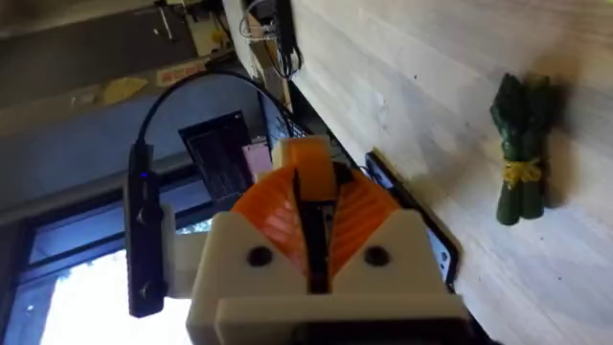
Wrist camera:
**Which is nearest the camera out of the spot at (124, 71) and the spot at (398, 30)? Reply in plain English.**
the spot at (398, 30)

**Which is nearest the camera out of the spot at (230, 149) and the spot at (596, 62)? Reply in plain English.**
the spot at (596, 62)

**Which is nearest the camera out of the spot at (236, 178) and the spot at (50, 241)? Reply in plain English.**
the spot at (236, 178)

**Can you estimate how far the spot at (398, 30) is from the spot at (596, 62), in centimetres? Reply in plain English.**
Around 20 cm, point to point.

**Determine the distance from the spot at (236, 178) to the spot at (507, 147). [centimetres] Reply in plain English.**
My estimate is 182 cm.

**I'm wondering how far the spot at (124, 71) is from the spot at (230, 149). [centimetres] Reply in plain English.**
About 160 cm, straight-line.

**Need depth of the spot at (507, 147) from the camera. [centimetres] Reply in plain English.**
The spot at (507, 147) sits about 24 cm away.

